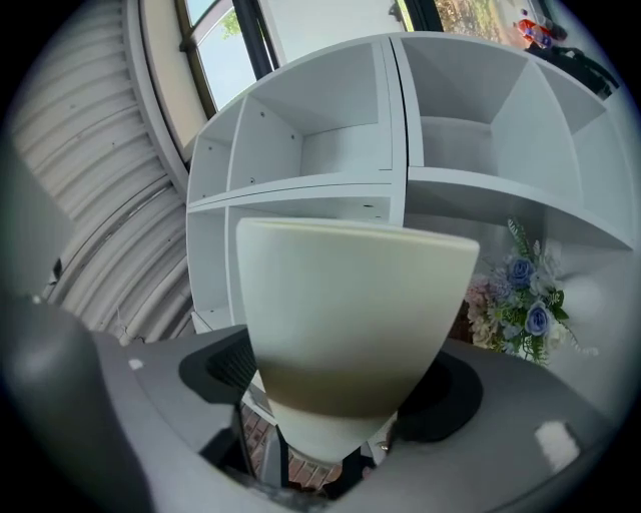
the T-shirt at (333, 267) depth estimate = No T-shirt visible
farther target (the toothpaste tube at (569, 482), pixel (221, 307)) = No toothpaste tube visible
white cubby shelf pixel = (331, 140)
